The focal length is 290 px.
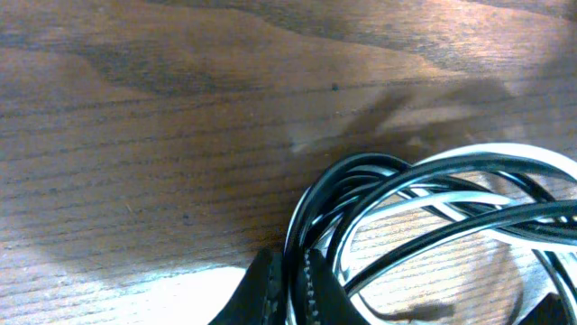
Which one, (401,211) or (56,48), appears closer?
(56,48)

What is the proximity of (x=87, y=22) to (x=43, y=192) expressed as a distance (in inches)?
1.76

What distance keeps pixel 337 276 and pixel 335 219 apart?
0.060 ft

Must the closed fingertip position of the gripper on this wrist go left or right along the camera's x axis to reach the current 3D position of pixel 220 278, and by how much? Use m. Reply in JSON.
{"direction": "left", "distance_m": 0.022}

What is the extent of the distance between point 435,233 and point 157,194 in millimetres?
86

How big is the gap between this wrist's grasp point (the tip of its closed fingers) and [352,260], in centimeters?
2.5

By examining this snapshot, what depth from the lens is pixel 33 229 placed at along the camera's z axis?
0.255 ft

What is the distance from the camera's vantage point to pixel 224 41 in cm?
7.5

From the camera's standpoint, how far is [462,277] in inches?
4.86

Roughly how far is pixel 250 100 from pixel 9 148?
2.36 inches

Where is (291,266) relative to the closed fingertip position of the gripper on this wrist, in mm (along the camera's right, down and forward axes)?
(1, -3, -9)

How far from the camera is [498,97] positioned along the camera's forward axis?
0.102 m

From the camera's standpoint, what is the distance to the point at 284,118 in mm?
85

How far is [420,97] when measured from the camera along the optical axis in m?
0.094

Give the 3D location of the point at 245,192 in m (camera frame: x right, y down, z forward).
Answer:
(-0.014, 0.009, 0.089)

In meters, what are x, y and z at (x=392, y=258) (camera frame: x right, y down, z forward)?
(0.033, 0.031, 0.095)

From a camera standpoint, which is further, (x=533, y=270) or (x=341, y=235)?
(x=533, y=270)

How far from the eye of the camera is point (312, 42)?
0.081m

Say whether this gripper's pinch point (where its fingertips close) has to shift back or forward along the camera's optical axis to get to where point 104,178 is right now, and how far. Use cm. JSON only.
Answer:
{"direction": "back", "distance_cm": 1.7}

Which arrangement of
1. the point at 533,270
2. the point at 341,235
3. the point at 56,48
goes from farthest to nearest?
the point at 533,270
the point at 341,235
the point at 56,48

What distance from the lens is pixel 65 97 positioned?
2.77 inches

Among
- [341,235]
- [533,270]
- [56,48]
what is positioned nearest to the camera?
[56,48]

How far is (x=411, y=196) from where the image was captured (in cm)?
9.5

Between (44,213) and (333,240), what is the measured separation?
80 mm

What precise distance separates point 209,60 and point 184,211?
1.71 inches

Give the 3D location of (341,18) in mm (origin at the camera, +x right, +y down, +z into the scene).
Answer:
(14, -40, 81)
